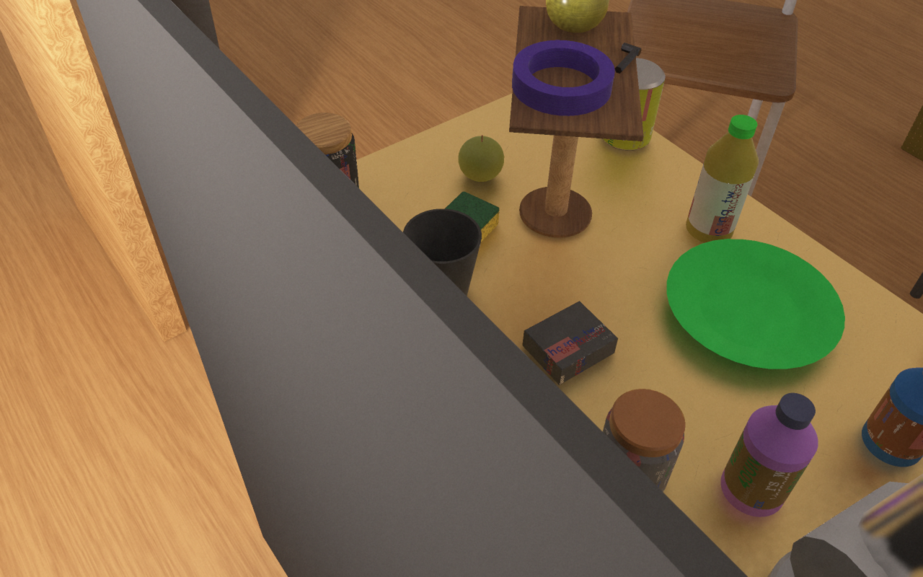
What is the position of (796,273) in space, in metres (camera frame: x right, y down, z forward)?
(0.407, -0.018, 1.001)

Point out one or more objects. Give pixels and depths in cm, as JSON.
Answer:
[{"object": "cup", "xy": [448, 242], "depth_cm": 98.1}, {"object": "plate", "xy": [756, 304], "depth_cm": 98.1}]

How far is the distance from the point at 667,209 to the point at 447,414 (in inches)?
28.25

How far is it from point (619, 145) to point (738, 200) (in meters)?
0.23

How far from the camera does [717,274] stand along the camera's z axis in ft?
3.31

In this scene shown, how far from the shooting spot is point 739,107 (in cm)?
269.1

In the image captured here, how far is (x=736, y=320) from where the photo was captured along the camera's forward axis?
37.89 inches

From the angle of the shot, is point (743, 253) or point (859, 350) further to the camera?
point (743, 253)

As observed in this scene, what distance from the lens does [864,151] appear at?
2.55 meters

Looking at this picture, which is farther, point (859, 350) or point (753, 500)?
point (859, 350)

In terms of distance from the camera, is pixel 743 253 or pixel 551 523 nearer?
pixel 551 523

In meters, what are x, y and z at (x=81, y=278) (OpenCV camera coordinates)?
(-0.980, -0.025, 2.122)

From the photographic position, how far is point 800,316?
969mm

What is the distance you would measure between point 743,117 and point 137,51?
65.7cm

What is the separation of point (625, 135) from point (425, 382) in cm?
46.3

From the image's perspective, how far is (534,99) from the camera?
85.5 cm

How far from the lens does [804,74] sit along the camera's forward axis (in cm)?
283.1

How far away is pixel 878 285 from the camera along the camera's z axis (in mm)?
1011
